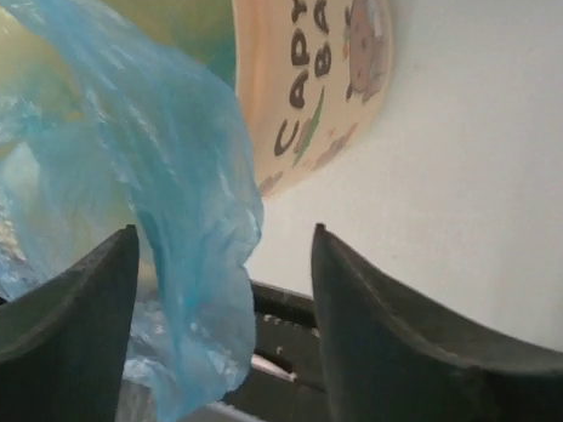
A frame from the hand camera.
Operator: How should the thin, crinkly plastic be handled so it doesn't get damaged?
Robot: Pinch a fold gently, without yanking.
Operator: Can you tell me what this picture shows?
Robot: A gripper's two dark fingers are near a crumpled, translucent blue plastic bag hanging beside a peach-coloured container with printed lettering and a cartoon design.
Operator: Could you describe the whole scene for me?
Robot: A translucent blue plastic bag hangs in folds at the left, in front of a peach-coloured container with dark capital letters and cartoon artwork on its side. A plain pale surface fills the right side, with a darker area below it. Two blurry dark gripper fingers reach in from the bottom, on either side of the hanging plastic.
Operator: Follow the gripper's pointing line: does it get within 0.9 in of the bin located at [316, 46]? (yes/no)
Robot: No.
